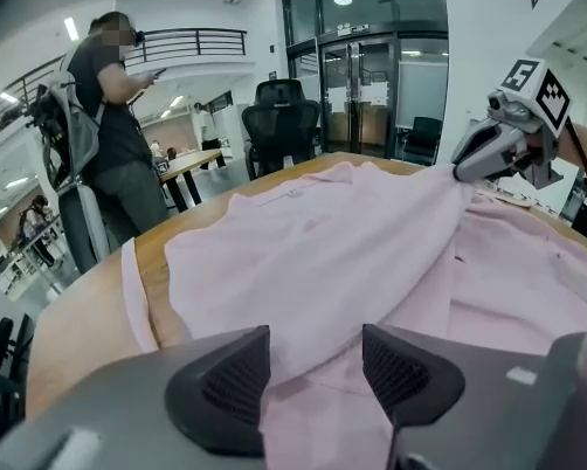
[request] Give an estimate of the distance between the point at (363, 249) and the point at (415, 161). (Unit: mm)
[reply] 3518 mm
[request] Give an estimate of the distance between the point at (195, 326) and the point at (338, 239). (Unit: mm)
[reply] 165 mm
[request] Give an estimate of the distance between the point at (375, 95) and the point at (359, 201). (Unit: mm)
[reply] 3825 mm
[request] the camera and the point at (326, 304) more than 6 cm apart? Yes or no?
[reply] Yes
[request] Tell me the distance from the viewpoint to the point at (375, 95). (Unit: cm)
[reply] 264.8 cm
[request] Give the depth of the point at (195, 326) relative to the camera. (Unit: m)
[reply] 0.129 m
